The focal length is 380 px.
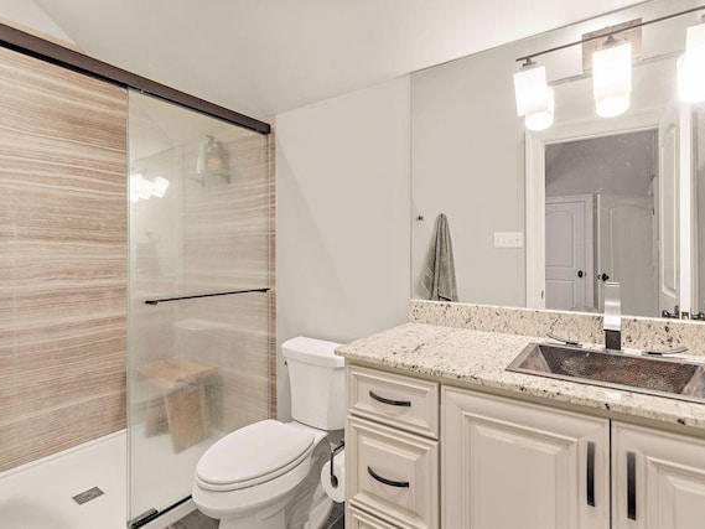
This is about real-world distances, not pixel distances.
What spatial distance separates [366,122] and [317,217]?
1.85 ft

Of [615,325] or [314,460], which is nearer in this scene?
[615,325]

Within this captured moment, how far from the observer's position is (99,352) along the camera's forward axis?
2112mm

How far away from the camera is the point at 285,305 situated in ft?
7.42

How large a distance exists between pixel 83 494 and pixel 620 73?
2.88m

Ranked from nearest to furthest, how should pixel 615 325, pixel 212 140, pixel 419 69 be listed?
pixel 615 325 < pixel 419 69 < pixel 212 140

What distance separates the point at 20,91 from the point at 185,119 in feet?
2.52

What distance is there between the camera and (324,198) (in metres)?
2.07

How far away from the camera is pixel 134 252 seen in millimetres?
1681

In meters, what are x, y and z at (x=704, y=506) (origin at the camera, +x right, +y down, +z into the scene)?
(0.72, 0.50, 0.77)

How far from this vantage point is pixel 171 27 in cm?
194

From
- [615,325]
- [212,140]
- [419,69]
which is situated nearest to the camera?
[615,325]

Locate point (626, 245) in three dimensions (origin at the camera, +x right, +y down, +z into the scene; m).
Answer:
(0.97, -0.07, 1.33)

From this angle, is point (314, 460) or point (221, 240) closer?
point (314, 460)

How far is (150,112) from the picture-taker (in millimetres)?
1732

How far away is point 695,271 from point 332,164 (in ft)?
5.17

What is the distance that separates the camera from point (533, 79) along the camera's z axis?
4.68ft

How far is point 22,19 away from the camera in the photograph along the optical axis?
192 centimetres

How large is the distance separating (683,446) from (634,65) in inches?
48.1

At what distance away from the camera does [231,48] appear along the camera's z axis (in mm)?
1993

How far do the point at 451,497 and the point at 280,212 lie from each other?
1705mm

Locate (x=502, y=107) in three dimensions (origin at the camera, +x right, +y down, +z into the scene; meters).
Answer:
(0.61, -0.64, 1.53)

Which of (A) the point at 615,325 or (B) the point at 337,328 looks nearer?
(A) the point at 615,325
